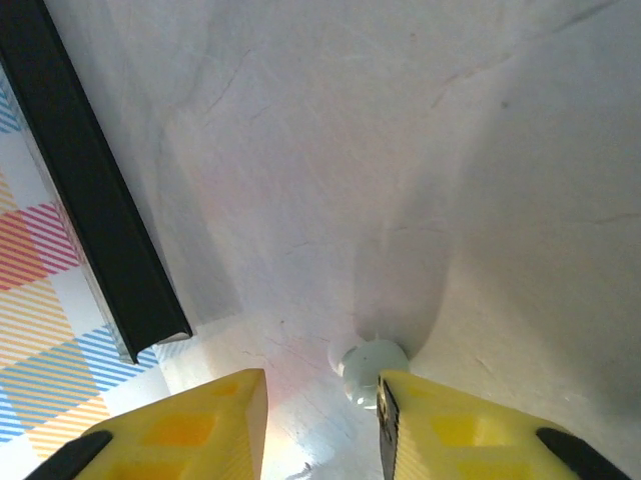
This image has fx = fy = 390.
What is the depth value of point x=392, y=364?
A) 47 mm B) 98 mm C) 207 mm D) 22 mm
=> B) 98 mm
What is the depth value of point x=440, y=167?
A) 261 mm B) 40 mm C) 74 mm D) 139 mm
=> C) 74 mm
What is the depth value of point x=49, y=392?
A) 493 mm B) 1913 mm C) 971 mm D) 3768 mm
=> A) 493 mm
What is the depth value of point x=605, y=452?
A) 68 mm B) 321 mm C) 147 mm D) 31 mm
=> A) 68 mm
